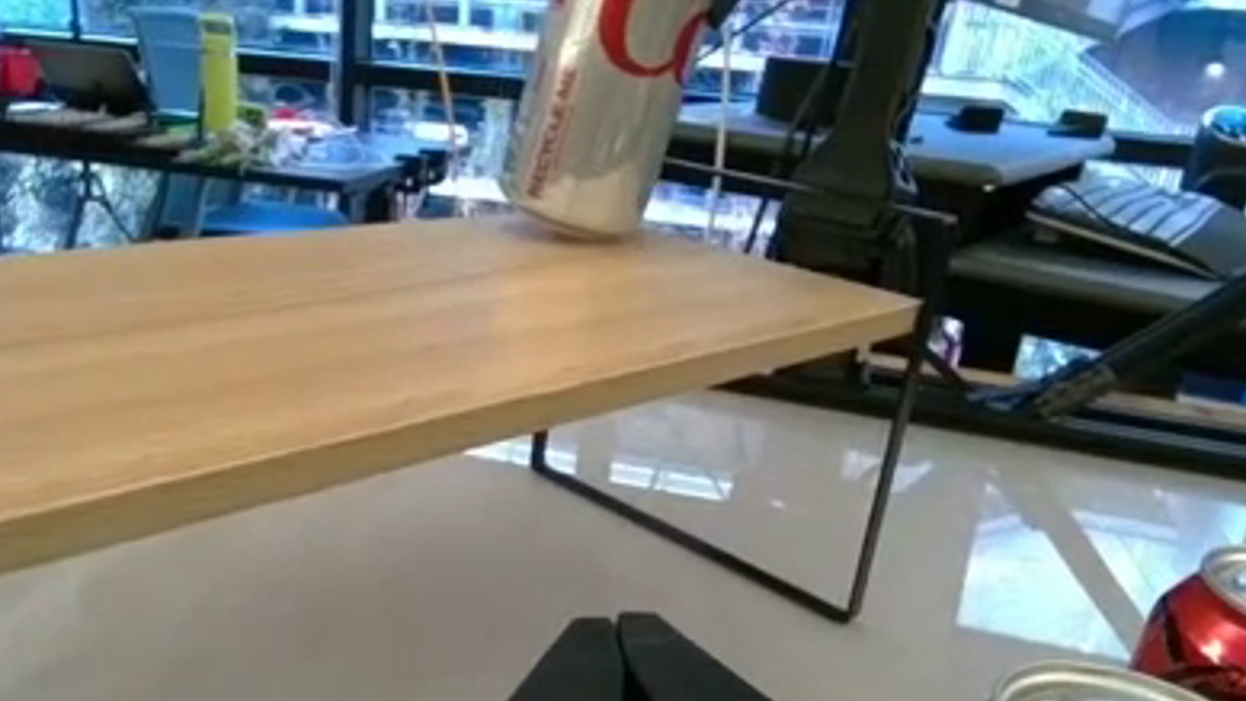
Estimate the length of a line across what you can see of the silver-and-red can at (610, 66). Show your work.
True span ~ 6.2 cm
Edge pixels: (537, 46), (685, 87)
Span in pixels = sqrt((685 - 537)**2 + (87 - 46)**2) = 154 px
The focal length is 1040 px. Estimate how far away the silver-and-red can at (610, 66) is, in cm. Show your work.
Depth = focal length * true span / span in pixels = 1040 * 6.2 / 154 = 41.9 cm
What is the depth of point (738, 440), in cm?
66.3
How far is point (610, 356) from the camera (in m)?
0.31
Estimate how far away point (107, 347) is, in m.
0.28
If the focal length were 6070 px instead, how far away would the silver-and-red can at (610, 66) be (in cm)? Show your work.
Depth = focal length * true span / span in pixels = 6070 * 6.2 / 154 = 244.4 cm
